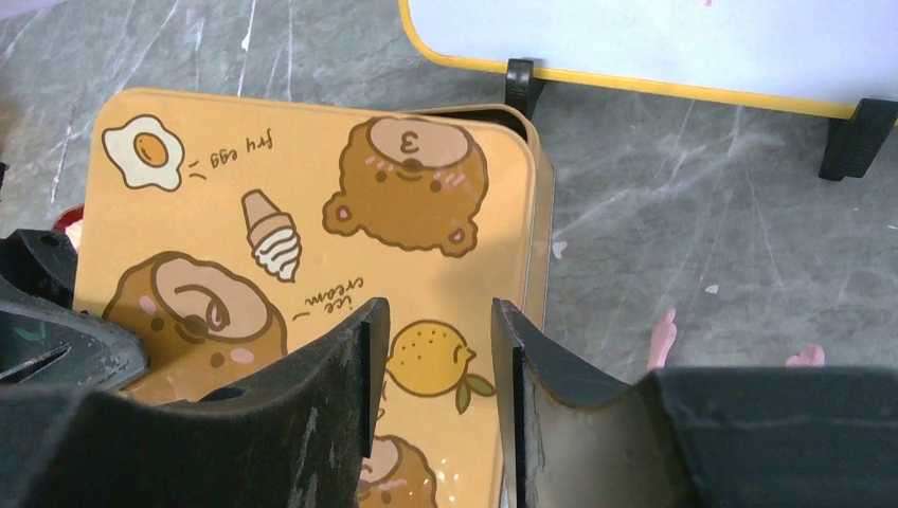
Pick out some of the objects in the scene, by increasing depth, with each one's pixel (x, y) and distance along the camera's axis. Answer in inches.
1. white board with yellow edge: [821, 57]; 7.1 in
2. orange cartoon bear box: [230, 235]; 7.2 in
3. pink plastic piece: [810, 355]; 7.9 in
4. pink plastic piece: [664, 334]; 8.6 in

